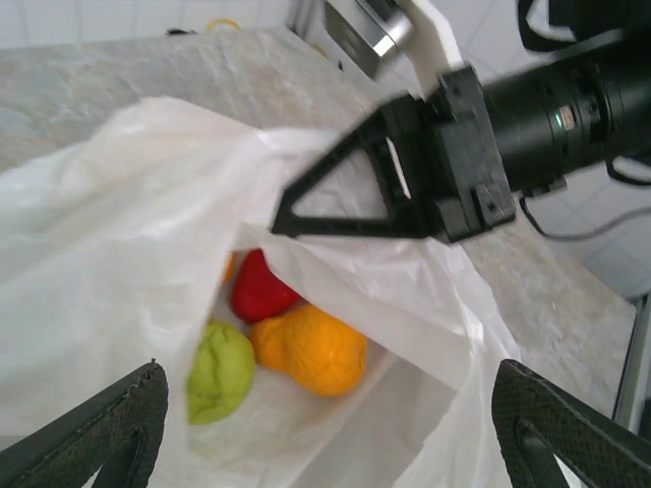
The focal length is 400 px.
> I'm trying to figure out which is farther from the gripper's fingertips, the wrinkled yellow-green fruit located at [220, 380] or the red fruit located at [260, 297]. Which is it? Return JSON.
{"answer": "red fruit"}
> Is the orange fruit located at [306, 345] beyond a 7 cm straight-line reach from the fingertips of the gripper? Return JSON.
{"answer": true}
